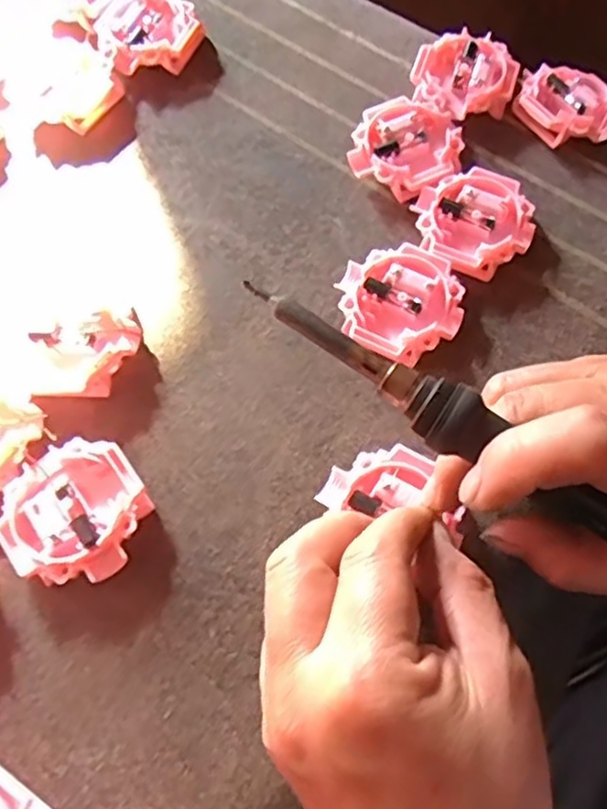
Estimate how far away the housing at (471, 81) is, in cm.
35.6
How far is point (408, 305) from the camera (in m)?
0.29
